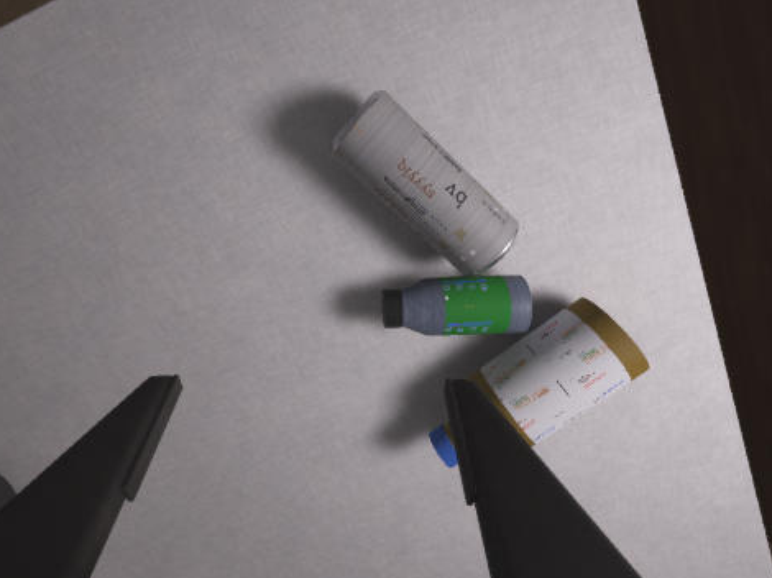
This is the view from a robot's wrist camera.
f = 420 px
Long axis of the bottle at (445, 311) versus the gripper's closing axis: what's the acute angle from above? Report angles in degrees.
3 degrees
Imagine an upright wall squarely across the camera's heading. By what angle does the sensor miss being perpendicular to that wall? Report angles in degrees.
19 degrees
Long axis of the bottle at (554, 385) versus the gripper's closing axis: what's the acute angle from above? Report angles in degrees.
40 degrees
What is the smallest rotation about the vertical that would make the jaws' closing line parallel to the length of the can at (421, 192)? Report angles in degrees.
41 degrees
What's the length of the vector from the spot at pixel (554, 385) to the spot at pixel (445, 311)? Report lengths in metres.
0.09 m
